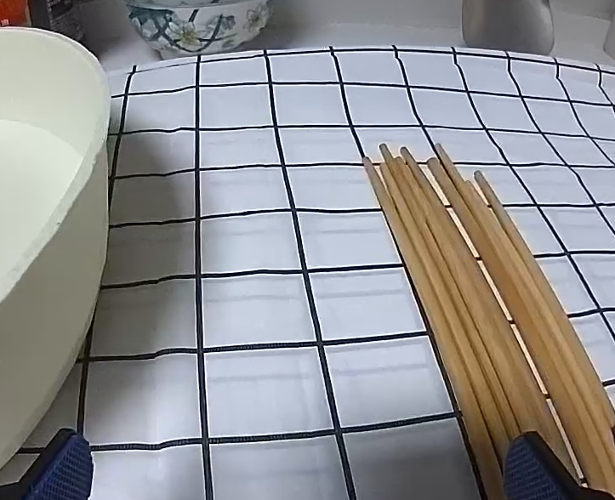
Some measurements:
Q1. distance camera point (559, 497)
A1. Looking through the camera, point (559, 497) is about 0.080 m away.

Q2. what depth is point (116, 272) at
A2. Point (116, 272) sits 0.224 m from the camera.

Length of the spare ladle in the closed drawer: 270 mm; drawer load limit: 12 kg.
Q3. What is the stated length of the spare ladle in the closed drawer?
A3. The stated length of the spare ladle is 270 mm.

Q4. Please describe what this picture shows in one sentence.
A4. A group of wooden chopsticks lies on a checked cloth beside a pale container, with a floral bowl and other items in the background and the tips of a gripper at the lower edge.

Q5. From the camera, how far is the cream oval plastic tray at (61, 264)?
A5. Looking through the camera, the cream oval plastic tray at (61, 264) is about 0.138 m away.

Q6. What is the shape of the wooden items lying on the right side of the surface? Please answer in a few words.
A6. Long, thin and straight

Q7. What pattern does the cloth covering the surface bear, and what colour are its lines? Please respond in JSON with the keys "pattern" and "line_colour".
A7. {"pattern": "grid", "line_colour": "black"}

